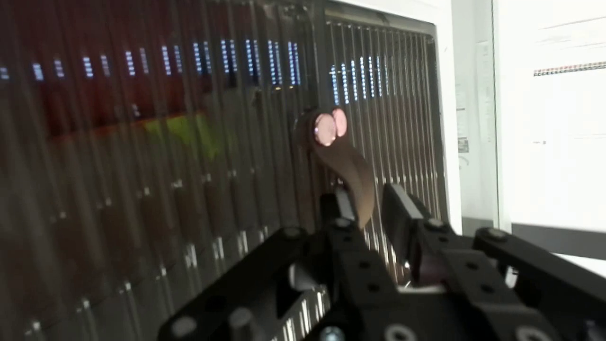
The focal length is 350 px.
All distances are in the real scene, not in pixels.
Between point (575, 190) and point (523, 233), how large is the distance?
1.791 ft

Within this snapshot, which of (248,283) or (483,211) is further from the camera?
(483,211)

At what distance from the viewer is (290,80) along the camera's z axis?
19.3 cm

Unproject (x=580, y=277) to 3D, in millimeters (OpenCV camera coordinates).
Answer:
(79, 31, 100)

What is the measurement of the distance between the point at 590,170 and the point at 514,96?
2.600 ft

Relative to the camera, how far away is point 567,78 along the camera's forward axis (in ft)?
8.663

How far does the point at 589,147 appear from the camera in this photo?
261.3 cm

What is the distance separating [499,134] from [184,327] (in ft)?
5.134

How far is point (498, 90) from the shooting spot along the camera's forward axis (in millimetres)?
1369

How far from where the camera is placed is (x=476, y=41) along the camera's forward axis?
138.2cm

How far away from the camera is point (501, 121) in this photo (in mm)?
1402

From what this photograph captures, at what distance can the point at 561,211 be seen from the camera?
280.1cm

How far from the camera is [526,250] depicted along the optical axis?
0.369ft

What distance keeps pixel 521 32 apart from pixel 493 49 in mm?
1856

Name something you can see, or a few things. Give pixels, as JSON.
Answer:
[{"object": "handle", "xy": [355, 175]}]

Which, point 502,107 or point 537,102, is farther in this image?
point 537,102

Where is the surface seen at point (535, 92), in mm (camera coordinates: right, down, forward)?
(1869, -632, 2795)

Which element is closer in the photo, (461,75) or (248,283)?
(248,283)
